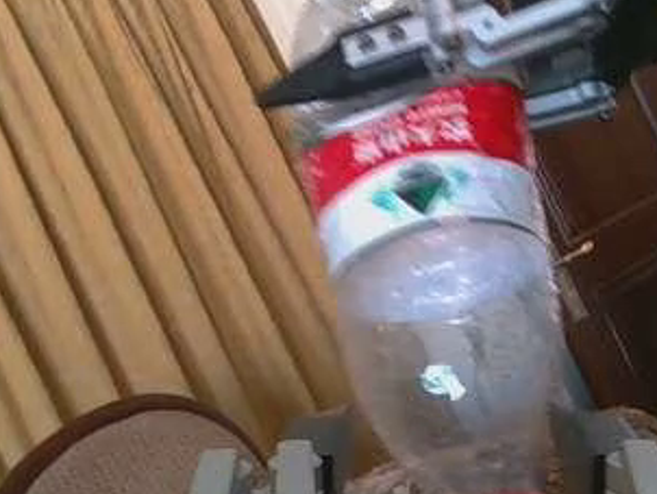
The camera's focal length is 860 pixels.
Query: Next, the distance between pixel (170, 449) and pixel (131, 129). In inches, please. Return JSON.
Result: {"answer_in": 49.4}
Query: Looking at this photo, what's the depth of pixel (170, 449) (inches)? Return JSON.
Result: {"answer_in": 68.7}
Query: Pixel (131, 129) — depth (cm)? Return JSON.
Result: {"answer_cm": 269.7}
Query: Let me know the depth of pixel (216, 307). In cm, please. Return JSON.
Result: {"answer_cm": 266.0}
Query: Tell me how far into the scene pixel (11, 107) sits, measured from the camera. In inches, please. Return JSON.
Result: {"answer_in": 97.9}
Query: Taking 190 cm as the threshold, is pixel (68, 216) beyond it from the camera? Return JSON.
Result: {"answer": true}
